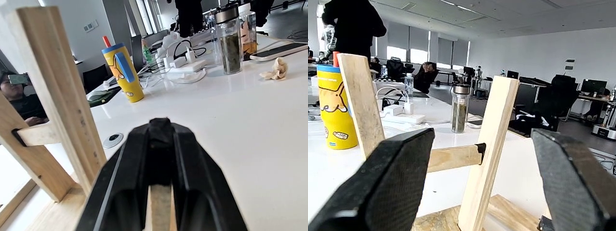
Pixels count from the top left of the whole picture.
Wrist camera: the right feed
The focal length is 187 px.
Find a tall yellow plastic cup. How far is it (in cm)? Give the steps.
Location: (334, 108)
Opposite edges: (325, 65), (343, 149)
Apparent span = √((343 - 325)² + (149 - 65)²) = 86 px
True span ≈ 20.8 cm
Depth = focal length × true span / apparent span = 187 × 20.8 / 86 = 45.2 cm
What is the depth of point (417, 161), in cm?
8.1
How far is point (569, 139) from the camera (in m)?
0.074
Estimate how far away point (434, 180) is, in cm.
39.9
